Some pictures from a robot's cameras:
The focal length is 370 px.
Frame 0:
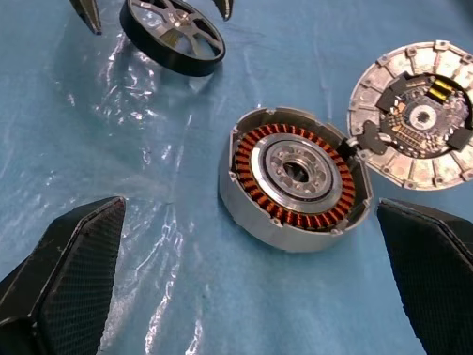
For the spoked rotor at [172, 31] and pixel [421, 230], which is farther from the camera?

The spoked rotor at [172, 31].

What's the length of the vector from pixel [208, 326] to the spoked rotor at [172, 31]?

Roughly 20.1 centimeters.

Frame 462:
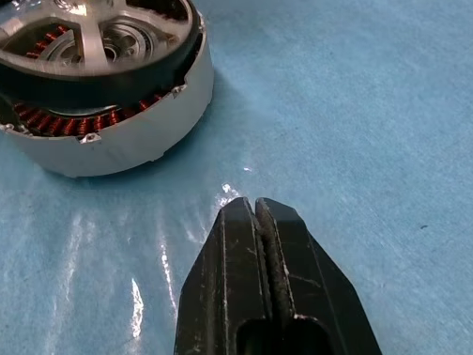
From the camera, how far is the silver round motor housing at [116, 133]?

Roughly 12.5 centimeters.

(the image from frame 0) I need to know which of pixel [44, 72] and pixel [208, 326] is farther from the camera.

Pixel [44, 72].

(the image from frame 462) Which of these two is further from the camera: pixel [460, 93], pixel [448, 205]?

Pixel [460, 93].

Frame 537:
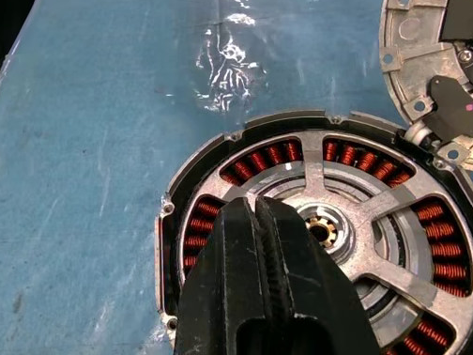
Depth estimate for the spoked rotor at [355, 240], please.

Roughly 10.4 centimeters.

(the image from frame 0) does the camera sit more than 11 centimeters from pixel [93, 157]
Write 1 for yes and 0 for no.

1

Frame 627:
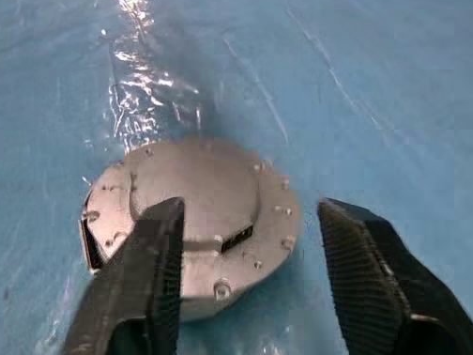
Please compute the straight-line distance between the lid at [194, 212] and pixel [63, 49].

Roughly 26.1 centimeters.

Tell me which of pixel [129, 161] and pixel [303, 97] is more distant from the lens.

Pixel [303, 97].

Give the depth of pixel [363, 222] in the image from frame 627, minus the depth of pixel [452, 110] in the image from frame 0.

-15.5 centimeters.

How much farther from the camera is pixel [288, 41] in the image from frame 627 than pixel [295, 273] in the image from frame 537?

25.7 centimeters.

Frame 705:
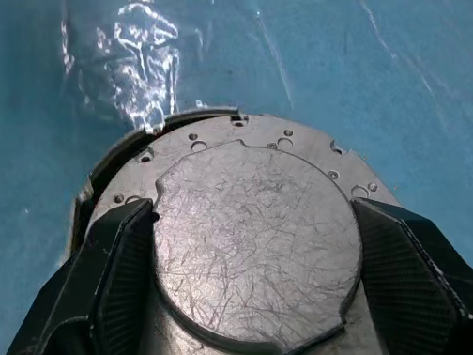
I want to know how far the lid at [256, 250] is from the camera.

Roughly 9.0 centimeters.

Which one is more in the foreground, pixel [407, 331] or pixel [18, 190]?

Pixel [407, 331].

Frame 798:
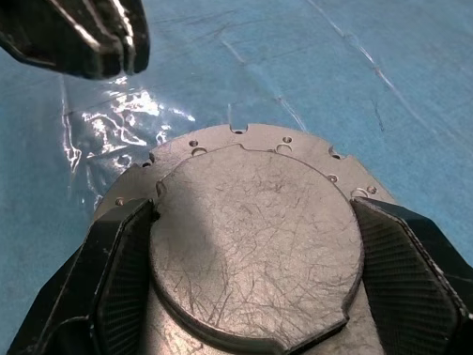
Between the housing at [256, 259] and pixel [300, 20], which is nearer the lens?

The housing at [256, 259].

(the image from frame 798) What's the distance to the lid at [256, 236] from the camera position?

Roughly 9.3 centimeters.

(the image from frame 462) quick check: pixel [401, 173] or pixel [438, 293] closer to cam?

Pixel [438, 293].

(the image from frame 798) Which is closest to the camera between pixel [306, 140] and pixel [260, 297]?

Pixel [260, 297].

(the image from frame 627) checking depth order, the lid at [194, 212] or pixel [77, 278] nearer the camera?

The lid at [194, 212].

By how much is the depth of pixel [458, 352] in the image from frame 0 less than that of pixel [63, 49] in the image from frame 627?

24.9 centimeters.

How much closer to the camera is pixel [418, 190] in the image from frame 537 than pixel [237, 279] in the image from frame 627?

2.1 centimeters.

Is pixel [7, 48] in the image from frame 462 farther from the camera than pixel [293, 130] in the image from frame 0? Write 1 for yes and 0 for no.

0

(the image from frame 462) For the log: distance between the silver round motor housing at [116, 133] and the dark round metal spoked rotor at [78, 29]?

Roughly 4.3 centimeters.

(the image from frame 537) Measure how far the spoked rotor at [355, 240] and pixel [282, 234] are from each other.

Roughly 3.7 centimeters.

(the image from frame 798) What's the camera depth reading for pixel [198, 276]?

Roughly 8.5 centimeters.

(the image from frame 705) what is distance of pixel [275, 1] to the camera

Roughly 21.4 centimeters.

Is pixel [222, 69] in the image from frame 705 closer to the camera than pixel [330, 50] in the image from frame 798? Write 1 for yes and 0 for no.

1

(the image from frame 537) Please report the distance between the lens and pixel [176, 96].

Roughly 18.4 centimeters.

